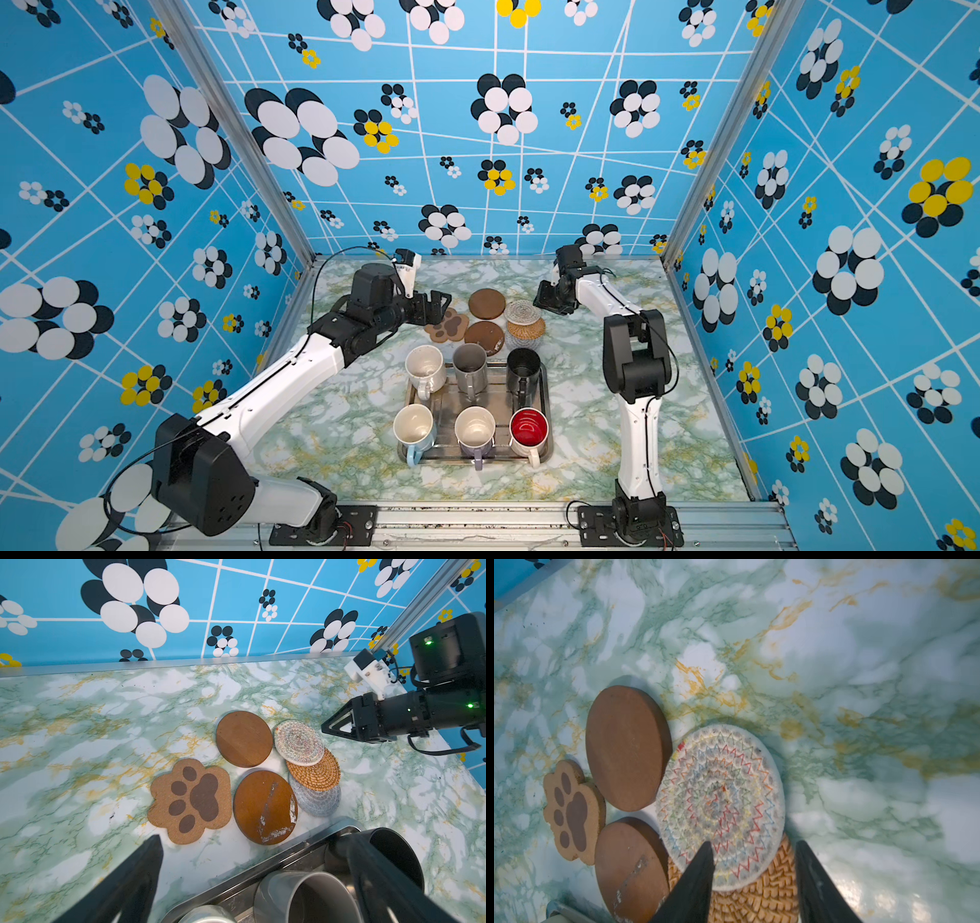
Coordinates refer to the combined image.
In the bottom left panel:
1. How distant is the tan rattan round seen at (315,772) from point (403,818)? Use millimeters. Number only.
204
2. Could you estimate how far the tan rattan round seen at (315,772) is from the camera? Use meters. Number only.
0.382
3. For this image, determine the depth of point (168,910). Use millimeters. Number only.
269
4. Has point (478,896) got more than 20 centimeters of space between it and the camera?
yep
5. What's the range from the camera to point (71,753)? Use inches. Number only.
12.5
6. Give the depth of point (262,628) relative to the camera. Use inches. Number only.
18.9
